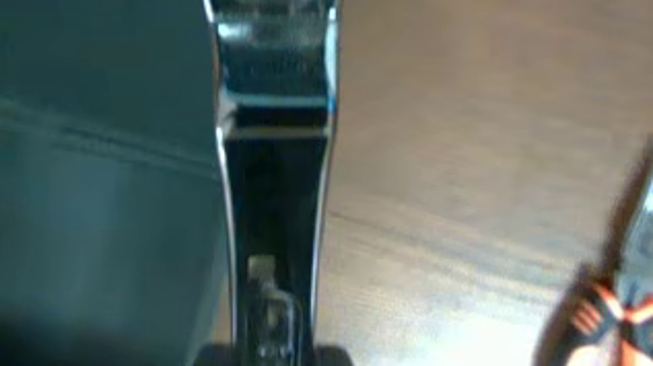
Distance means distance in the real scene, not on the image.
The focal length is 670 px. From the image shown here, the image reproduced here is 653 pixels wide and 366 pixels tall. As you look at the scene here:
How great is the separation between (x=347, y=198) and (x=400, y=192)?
0.028 meters

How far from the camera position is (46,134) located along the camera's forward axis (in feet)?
1.099

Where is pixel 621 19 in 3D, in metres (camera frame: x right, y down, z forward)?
(0.147, -0.083, 0.342)

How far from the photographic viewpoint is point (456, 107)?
0.346 m

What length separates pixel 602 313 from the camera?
35.8 centimetres

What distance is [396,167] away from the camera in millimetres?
351

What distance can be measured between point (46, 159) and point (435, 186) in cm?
20.3

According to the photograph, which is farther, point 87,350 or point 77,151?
point 87,350

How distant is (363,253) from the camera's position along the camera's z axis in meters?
0.361

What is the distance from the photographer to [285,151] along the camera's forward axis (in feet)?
0.262

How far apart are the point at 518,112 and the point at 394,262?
0.331 feet

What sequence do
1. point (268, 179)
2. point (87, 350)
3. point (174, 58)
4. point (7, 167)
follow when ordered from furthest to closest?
point (87, 350) → point (7, 167) → point (174, 58) → point (268, 179)

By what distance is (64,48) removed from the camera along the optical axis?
26.3 centimetres

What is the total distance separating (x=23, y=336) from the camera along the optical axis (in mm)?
358

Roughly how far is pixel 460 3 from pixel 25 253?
0.859 feet

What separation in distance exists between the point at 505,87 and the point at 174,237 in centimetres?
18.8

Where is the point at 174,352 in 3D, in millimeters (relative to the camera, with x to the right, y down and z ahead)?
(-83, 92, 365)

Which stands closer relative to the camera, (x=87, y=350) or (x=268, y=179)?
(x=268, y=179)

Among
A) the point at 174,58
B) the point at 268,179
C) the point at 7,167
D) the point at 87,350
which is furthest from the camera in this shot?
the point at 87,350

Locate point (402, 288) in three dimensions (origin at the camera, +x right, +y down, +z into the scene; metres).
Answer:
(0.040, 0.056, 0.366)

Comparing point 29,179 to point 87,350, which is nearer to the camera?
point 29,179

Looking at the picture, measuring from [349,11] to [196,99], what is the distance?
10.6 cm

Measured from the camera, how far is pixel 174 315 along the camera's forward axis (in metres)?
0.361
